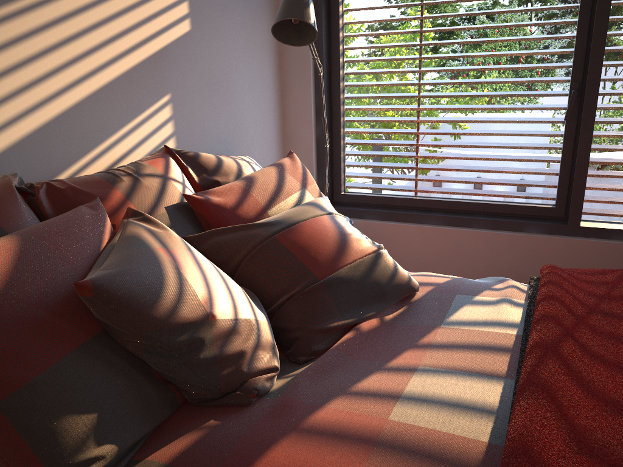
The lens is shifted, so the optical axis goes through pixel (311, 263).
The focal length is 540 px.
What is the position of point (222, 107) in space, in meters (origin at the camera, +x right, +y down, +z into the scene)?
(-0.45, -0.79, 2.74)

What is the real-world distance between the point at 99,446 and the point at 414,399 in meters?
0.70

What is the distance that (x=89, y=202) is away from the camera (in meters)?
1.61

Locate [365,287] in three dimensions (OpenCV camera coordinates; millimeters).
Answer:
(174, 79, 1726)

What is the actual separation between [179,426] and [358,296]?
69cm

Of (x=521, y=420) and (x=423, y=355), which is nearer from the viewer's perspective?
(x=521, y=420)

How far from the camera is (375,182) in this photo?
11.2 ft

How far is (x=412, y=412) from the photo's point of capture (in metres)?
1.21

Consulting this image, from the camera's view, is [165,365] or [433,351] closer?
[165,365]

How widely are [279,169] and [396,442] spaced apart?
1406 millimetres

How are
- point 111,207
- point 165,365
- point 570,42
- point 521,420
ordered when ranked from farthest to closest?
1. point 570,42
2. point 111,207
3. point 165,365
4. point 521,420

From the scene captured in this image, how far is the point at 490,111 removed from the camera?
3007 millimetres

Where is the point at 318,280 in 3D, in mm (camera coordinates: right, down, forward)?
(22, 52, 1666)

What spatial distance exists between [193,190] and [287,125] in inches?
55.5

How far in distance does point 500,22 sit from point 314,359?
2239 millimetres

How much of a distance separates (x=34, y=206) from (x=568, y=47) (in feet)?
8.55

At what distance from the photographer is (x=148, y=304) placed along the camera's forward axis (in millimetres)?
1216

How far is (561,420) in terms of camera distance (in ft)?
3.54

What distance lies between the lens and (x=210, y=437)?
1189 millimetres

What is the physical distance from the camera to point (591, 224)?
2905mm

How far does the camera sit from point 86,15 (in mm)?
1920

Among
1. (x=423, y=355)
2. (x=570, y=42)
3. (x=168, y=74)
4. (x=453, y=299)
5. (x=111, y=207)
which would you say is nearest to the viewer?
(x=423, y=355)

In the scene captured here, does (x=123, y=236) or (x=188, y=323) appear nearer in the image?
(x=188, y=323)
